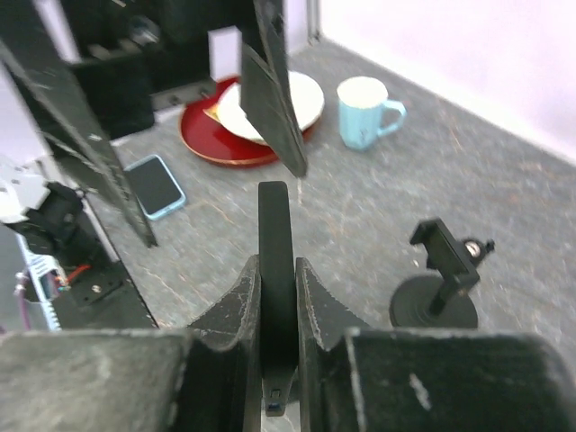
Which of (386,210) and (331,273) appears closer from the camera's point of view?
(331,273)

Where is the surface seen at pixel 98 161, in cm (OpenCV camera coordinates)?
(-8.1, -2.4, 15.0)

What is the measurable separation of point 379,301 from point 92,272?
44.6 cm

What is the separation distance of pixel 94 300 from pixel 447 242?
1.629ft

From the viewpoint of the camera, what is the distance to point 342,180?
634mm

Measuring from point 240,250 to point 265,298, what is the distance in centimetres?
47.4

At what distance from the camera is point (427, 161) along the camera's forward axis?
2.107 feet

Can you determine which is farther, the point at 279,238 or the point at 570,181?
the point at 570,181

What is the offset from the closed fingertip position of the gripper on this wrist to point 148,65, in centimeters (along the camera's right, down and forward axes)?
(-7.4, -10.4, 4.3)

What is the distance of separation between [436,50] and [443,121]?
0.16 meters

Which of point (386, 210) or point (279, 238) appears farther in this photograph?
point (386, 210)

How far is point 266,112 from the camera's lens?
8.13 inches

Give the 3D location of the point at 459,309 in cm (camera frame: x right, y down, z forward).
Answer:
(22.9, 12.2, 46.2)

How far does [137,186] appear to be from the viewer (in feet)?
2.17

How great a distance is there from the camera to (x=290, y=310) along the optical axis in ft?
0.36

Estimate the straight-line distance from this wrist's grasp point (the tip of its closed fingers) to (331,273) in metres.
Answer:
0.39

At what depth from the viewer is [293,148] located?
0.20 m

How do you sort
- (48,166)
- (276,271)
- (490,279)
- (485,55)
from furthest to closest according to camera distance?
1. (48,166)
2. (485,55)
3. (490,279)
4. (276,271)

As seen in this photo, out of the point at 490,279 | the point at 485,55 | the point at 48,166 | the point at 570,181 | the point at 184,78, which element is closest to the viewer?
the point at 184,78

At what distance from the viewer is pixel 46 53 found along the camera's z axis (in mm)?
136

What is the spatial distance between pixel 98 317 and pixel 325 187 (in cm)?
41.7

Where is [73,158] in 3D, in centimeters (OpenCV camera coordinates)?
(-11.3, -3.1, 18.5)

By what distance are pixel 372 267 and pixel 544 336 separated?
23.1 cm

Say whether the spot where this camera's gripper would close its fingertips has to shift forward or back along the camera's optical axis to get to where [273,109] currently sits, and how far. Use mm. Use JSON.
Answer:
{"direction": "forward", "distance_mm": 50}

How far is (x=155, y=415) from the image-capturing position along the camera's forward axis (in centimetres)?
3.0

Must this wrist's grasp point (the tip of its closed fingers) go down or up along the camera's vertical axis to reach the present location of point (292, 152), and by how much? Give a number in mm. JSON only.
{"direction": "up", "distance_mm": 57}

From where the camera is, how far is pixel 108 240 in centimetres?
60.6
